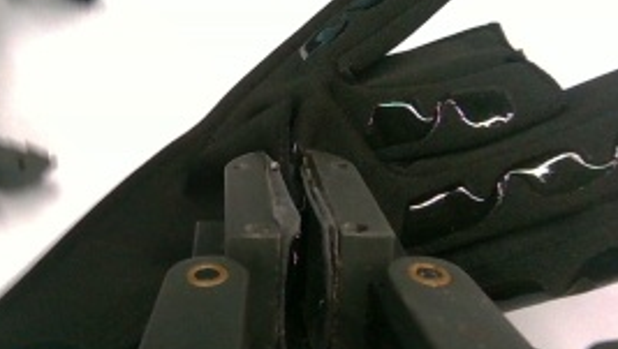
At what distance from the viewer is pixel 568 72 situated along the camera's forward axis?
21.7 cm

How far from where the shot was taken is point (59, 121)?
0.20 meters

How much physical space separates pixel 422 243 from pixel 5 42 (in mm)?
211

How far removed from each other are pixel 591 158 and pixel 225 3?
0.17m

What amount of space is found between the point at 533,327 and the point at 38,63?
220 millimetres

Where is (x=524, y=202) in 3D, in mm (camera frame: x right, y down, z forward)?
(47, 6, 118)

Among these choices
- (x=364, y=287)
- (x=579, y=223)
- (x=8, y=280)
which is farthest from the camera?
(x=8, y=280)

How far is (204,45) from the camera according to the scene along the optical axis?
0.22 m

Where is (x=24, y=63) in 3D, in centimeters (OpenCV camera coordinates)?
(-13.0, -5.1, 21.4)

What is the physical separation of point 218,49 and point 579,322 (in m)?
0.17

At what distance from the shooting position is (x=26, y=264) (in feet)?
0.57

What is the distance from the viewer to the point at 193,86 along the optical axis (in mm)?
210

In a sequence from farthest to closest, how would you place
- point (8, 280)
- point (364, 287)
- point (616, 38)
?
point (616, 38) > point (8, 280) > point (364, 287)

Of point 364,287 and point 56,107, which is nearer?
point 364,287

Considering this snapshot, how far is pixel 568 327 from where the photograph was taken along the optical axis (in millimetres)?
166

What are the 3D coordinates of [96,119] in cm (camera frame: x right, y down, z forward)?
(-8.9, -2.3, 20.1)

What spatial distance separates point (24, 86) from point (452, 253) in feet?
0.62

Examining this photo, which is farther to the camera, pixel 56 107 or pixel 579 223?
pixel 56 107

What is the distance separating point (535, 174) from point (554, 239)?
1.4 centimetres

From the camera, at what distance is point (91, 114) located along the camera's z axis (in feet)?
0.67

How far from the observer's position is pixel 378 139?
12.8 cm

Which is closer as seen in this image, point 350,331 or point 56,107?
point 350,331

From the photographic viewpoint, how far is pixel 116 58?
21.6 cm
